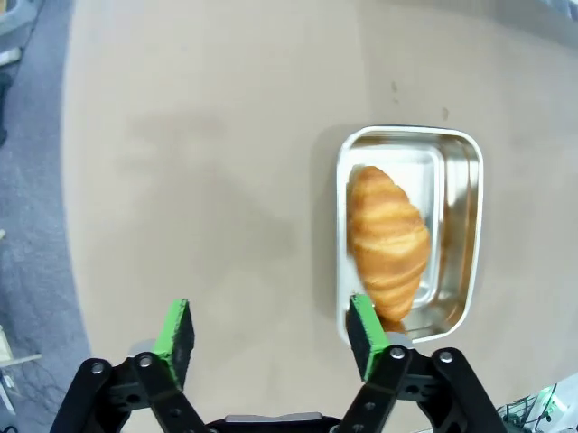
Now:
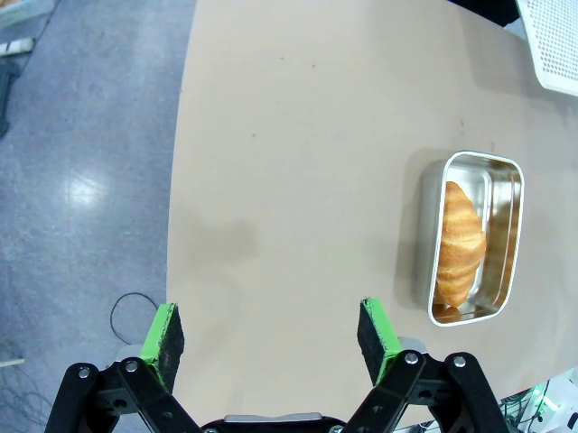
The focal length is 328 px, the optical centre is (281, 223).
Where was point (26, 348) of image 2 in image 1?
[42, 344]
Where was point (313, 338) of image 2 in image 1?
[225, 350]
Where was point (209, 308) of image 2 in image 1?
[115, 316]
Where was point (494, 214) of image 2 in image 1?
[450, 200]
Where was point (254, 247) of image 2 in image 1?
[145, 256]
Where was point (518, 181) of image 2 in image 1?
[475, 159]
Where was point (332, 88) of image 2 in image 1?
[212, 70]
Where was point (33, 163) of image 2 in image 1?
[32, 167]
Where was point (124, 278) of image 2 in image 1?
hidden
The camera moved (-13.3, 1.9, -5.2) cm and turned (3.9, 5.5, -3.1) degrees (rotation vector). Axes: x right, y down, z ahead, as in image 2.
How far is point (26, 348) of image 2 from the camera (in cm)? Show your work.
Match in image 1: (42, 344)
Lens distortion: too large to triangulate
Depth by eye ≈ 117.6 cm
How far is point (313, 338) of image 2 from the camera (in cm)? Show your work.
Match in image 1: (225, 350)
Lens distortion: too large to triangulate
Depth by eye ≈ 35.6 cm
